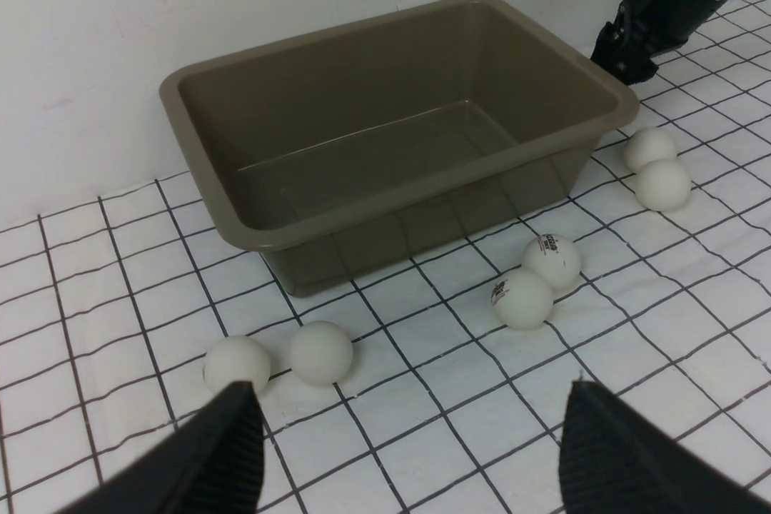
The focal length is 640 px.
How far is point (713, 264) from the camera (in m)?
0.460
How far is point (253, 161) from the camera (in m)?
0.544
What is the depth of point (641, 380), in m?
0.397
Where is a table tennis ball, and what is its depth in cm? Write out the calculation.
Pixel: (520, 295)
Opposite edges: (498, 279), (546, 319)
Apparent size = sqrt((546 - 498)^2 + (319 - 279)^2) = 62 px
Actual size ≈ 3.9 cm
Distance from the camera = focal length * actual size / apparent size = 640 * 3.9 / 62 = 40.3 cm
